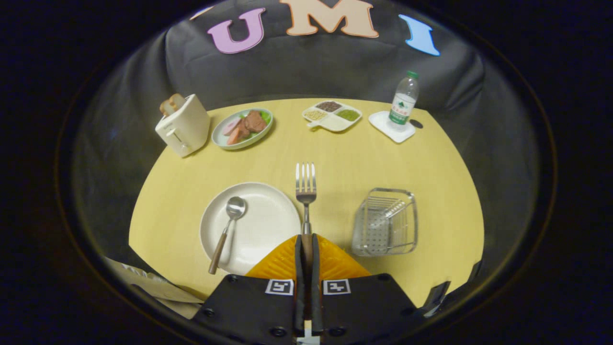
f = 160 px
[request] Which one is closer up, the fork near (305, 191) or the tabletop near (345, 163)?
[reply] the fork
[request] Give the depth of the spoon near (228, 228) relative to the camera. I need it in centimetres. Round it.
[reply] I'd say 28 centimetres.
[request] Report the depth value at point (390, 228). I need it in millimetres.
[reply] Around 274 millimetres.
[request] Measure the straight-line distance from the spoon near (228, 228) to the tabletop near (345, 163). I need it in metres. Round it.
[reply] roughly 0.32 metres
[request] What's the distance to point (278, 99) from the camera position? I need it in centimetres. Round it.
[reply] Approximately 61 centimetres.
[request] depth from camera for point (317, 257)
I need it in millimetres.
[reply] 96 millimetres.
